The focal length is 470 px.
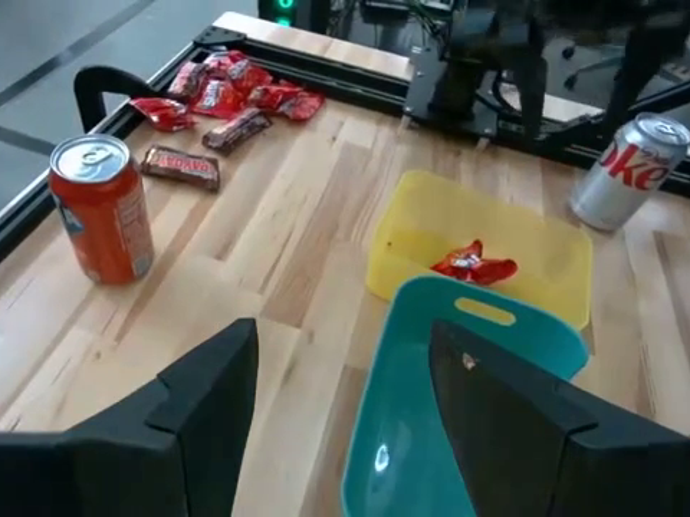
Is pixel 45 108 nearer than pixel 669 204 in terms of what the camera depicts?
No

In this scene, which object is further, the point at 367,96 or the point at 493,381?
the point at 367,96

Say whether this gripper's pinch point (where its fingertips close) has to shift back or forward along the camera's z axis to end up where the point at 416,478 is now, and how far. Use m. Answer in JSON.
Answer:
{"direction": "forward", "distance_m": 0.232}

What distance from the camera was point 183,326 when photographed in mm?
388

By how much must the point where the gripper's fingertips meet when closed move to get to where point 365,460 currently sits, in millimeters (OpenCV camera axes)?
(14, 127, 228)

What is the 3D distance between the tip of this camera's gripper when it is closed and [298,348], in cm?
29.5

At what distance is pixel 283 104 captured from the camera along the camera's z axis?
61.1 cm

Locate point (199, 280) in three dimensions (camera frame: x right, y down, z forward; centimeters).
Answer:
(-13.6, 2.1, 42.3)

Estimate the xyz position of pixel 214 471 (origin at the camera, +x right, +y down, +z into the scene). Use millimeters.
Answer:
(-20, 33, 70)

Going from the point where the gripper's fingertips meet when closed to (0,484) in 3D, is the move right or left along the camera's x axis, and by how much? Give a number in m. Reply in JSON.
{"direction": "left", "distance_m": 0.027}

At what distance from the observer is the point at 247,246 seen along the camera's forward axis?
0.460 meters

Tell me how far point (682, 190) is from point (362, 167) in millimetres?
430

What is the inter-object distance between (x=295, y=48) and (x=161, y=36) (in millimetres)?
2175

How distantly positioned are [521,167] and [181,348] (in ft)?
1.600

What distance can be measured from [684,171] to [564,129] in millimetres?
180

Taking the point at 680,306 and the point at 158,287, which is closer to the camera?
the point at 158,287

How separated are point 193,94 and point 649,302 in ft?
1.885

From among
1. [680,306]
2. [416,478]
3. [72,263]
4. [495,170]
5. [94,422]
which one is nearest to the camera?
[94,422]

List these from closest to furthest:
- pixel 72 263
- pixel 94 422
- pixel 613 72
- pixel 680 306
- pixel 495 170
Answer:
1. pixel 94 422
2. pixel 72 263
3. pixel 680 306
4. pixel 495 170
5. pixel 613 72

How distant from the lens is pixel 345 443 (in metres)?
0.351

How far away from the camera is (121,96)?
0.559 meters

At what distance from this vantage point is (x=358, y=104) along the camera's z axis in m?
0.663

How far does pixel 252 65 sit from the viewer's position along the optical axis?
62.1 centimetres

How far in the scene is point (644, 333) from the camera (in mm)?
479

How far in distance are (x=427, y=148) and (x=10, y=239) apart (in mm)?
488

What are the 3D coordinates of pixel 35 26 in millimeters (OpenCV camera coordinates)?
(-1643, -1232, 2324)

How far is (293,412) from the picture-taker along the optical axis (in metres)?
0.358
